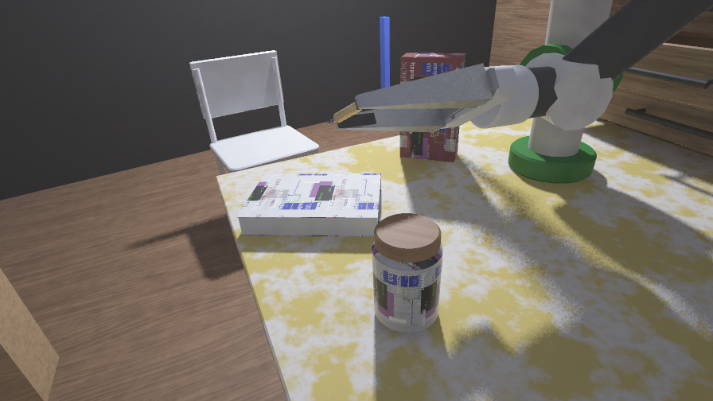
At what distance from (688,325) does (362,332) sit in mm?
302

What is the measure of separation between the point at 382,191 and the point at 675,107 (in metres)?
0.548

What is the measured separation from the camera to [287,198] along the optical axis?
1.778ft

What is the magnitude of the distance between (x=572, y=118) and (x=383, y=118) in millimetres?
220

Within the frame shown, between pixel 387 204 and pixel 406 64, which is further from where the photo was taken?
pixel 406 64

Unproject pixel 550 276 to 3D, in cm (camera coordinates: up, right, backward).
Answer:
(-8.3, 21.2, -42.0)

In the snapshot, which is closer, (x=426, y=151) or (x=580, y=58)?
(x=580, y=58)

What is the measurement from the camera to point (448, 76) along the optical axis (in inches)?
13.60

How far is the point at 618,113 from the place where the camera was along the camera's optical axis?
78.0 cm

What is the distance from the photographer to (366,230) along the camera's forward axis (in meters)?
0.500

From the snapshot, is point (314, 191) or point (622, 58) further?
point (314, 191)

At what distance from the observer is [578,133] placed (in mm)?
586

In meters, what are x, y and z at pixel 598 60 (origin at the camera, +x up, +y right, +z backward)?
(0.148, 0.255, -0.405)

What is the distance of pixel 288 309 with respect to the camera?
1.304 ft

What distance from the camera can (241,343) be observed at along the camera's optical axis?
1414 millimetres

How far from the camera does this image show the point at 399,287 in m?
0.331

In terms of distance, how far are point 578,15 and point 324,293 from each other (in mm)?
486
